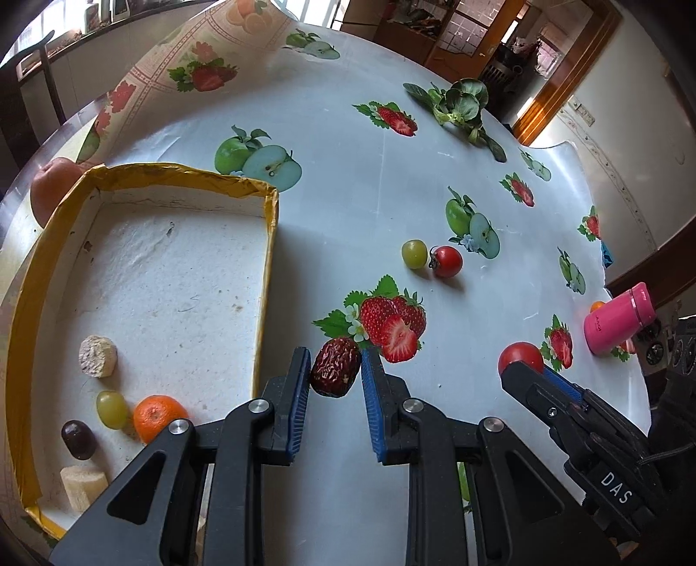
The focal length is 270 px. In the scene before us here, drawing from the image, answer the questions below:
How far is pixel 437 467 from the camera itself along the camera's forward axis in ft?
0.17

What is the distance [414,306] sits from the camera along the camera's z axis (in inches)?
8.83

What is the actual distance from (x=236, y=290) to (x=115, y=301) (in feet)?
0.34

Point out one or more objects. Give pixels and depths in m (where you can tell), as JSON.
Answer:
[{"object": "wrinkled dark red date", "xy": [333, 368], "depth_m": 0.113}, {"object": "yellow-rimmed white tray", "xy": [266, 243]}, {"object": "green grape", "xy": [111, 408]}, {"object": "mandarin", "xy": [157, 415], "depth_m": 0.113}, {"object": "pink cup", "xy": [617, 320]}, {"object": "apple", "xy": [52, 185]}]

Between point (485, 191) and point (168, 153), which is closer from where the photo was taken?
point (168, 153)

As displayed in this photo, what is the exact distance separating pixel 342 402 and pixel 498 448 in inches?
5.19

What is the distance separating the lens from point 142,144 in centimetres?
21.0

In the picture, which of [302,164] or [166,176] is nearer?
[166,176]

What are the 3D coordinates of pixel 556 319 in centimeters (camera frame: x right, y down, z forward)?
(29.7, 4.6, 26.7)

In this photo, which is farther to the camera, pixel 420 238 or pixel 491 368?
pixel 420 238

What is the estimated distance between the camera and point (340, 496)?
141 millimetres

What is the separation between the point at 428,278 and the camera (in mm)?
242

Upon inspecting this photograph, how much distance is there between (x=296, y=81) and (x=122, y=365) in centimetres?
35.9

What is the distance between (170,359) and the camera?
0.15 m

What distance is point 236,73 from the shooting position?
25.3 centimetres

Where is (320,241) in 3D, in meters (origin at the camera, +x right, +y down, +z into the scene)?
(-0.012, -0.037, 0.226)

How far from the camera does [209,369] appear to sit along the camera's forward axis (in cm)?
15.8

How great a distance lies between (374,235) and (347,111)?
0.17 m
